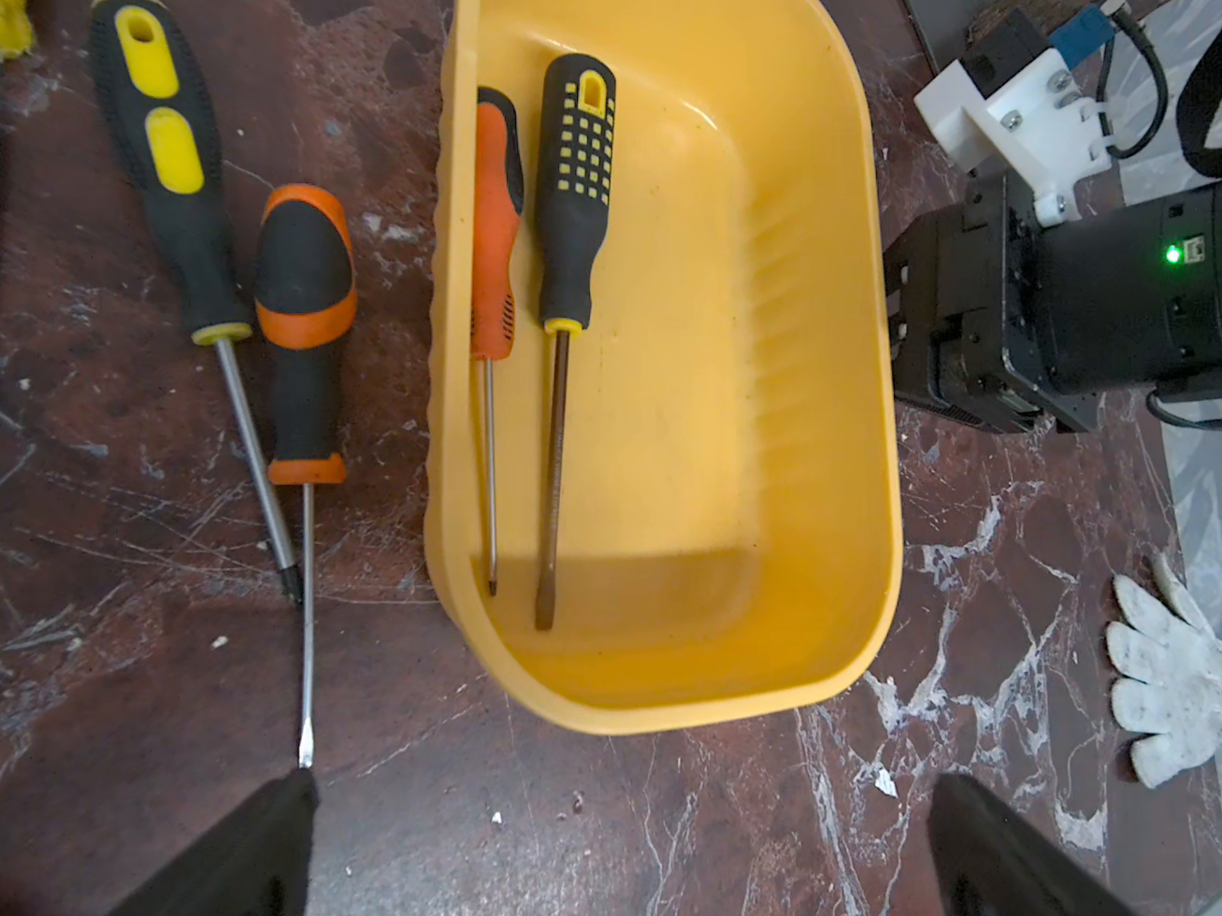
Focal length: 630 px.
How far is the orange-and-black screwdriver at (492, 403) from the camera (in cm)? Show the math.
Real span ≈ 15.4 cm
Endpoints: (487, 588), (501, 93)
Span in pixels = sqrt((501 - 487)^2 + (588 - 93)^2) = 495 px
Distance from the camera = focal length * real span / span in pixels = 630 * 15.4 / 495 = 19.6 cm
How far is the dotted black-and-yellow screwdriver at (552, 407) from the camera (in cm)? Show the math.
Real span ≈ 18.6 cm
Endpoints: (534, 620), (584, 54)
Span in pixels = sqrt((584 - 534)^2 + (620 - 54)^2) = 568 px
Distance from the camera = focal length * real span / span in pixels = 630 * 18.6 / 568 = 20.6 cm
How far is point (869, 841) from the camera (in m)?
0.287
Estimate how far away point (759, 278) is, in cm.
28.6
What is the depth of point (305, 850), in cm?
9.5
